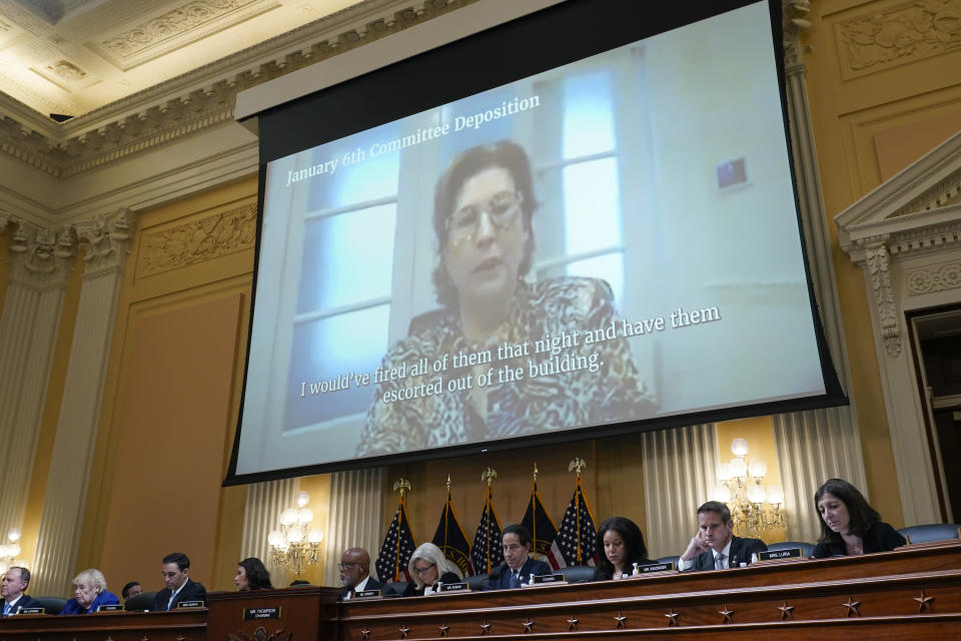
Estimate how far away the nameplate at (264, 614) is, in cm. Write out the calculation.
Opposite edges: (243, 614), (280, 613)
Real span ≈ 18.2 cm
Span in pixels = sqrt((280 - 243)^2 + (614 - 613)^2) = 37 px
Focal length ≈ 930 px
Distance from the camera = focal length * real span / span in pixels = 930 * 18.2 / 37 = 457.5 cm
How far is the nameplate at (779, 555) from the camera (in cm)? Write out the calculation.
Opposite edges: (756, 557), (801, 553)
Real span ≈ 17.3 cm
Span in pixels = sqrt((801 - 756)^2 + (557 - 553)^2) = 45 px
Distance from the camera = focal length * real span / span in pixels = 930 * 17.3 / 45 = 357.5 cm
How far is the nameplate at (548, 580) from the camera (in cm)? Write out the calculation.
Opposite edges: (530, 580), (566, 578)
Real span ≈ 16.8 cm
Span in pixels = sqrt((566 - 530)^2 + (580 - 578)^2) = 36 px
Distance from the camera = focal length * real span / span in pixels = 930 * 16.8 / 36 = 434.0 cm
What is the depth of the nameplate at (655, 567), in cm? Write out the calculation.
Opposite edges: (634, 569), (675, 566)
Real span ≈ 16.8 cm
Span in pixels = sqrt((675 - 634)^2 + (569 - 566)^2) = 41 px
Distance from the camera = focal length * real span / span in pixels = 930 * 16.8 / 41 = 381.1 cm
